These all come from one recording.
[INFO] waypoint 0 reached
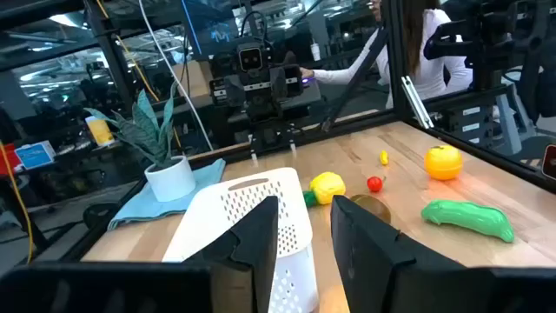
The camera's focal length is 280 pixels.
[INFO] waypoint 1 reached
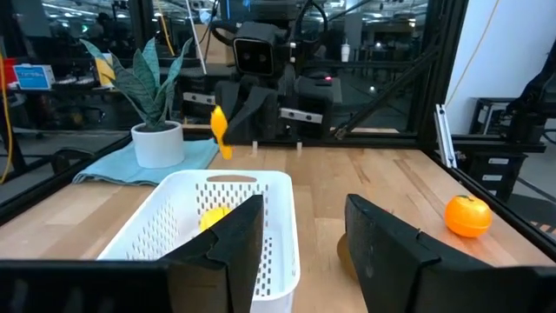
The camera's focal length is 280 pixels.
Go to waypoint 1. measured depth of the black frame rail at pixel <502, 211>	42.4 centimetres
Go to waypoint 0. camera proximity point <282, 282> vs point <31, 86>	point <282, 282>
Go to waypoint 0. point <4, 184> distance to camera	207.7 centimetres
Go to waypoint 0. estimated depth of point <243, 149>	79.2 centimetres
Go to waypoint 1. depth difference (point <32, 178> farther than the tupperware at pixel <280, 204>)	177.7 centimetres
